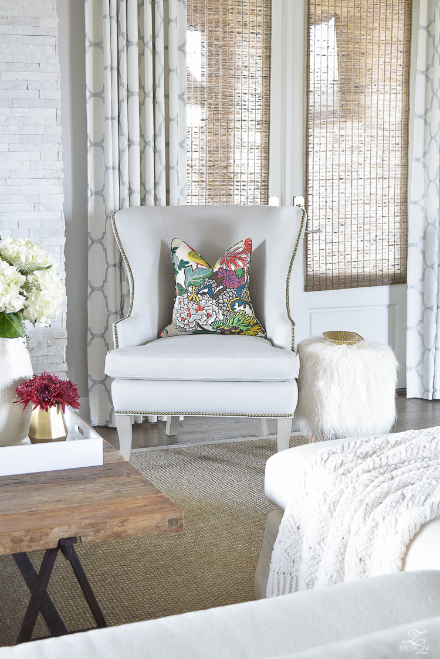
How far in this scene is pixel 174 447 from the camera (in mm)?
2904

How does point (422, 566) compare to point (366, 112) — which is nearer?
point (422, 566)

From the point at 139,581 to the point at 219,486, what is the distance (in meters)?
0.74

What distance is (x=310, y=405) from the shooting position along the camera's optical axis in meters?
2.48

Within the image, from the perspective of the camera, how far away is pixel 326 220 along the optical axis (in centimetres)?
375

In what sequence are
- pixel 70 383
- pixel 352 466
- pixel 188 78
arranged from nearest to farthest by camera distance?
pixel 352 466 → pixel 70 383 → pixel 188 78

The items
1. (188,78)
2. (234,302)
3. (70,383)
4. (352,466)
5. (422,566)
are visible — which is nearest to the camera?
(422,566)

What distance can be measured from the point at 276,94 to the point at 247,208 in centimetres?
98

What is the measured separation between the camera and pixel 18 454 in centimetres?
132

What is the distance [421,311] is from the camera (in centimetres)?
384

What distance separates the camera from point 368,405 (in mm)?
2443

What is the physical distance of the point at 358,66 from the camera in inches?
145

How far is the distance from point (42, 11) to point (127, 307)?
1481mm

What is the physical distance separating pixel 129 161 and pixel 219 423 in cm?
146

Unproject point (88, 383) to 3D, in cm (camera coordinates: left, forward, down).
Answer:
(72, 334, 30)

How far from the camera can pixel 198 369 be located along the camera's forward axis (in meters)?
2.41

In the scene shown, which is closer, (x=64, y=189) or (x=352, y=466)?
(x=352, y=466)

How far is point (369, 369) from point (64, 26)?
7.53 feet

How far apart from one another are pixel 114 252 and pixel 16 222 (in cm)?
51

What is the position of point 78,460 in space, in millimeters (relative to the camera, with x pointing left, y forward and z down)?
(316, 1367, 293)

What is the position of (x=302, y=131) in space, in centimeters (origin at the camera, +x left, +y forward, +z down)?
(-49, 363, -118)

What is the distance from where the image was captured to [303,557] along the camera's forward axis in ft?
4.00
